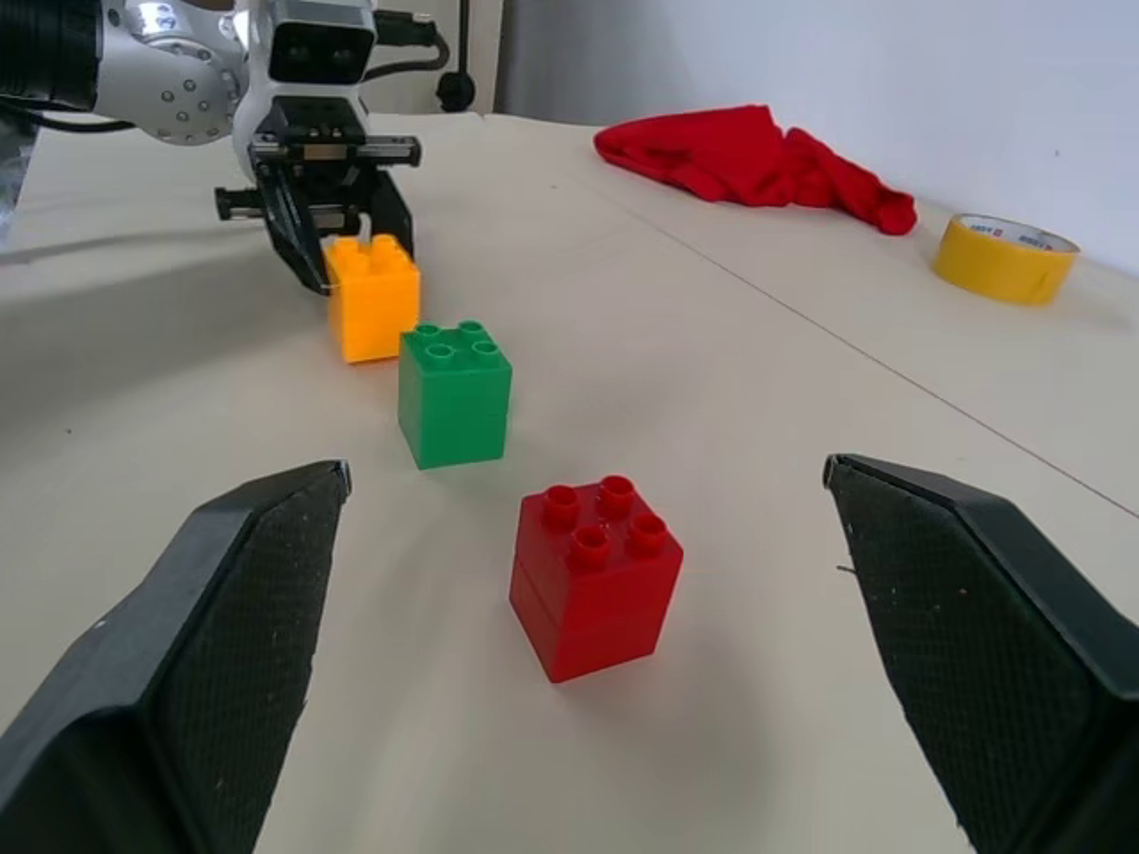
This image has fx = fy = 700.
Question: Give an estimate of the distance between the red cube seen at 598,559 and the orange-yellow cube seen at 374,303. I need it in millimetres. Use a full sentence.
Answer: The 3D distance between the red cube seen at 598,559 and the orange-yellow cube seen at 374,303 comes to 170 mm.

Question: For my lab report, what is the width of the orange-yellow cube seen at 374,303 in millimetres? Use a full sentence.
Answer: The orange-yellow cube seen at 374,303 has a width of 37 mm.

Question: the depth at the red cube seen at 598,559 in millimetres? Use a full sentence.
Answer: The distance from the camera to the red cube seen at 598,559 comes out to 164 mm.

